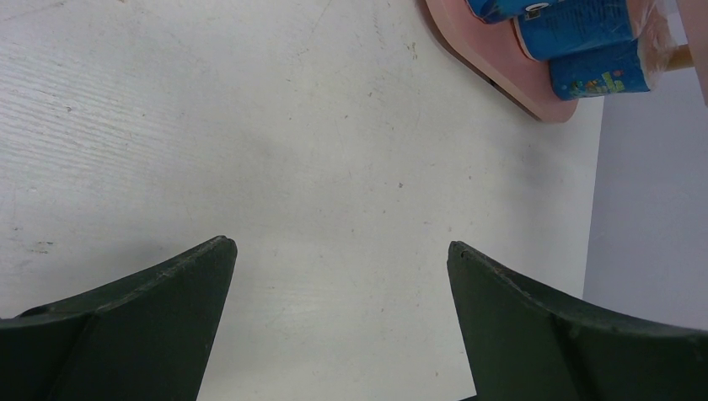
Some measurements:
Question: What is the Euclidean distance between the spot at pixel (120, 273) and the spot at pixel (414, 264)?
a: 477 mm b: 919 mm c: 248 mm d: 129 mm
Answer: c

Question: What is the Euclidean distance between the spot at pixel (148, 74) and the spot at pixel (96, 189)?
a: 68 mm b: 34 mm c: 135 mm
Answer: a

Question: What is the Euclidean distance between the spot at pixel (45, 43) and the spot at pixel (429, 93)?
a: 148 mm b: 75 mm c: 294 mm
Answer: c

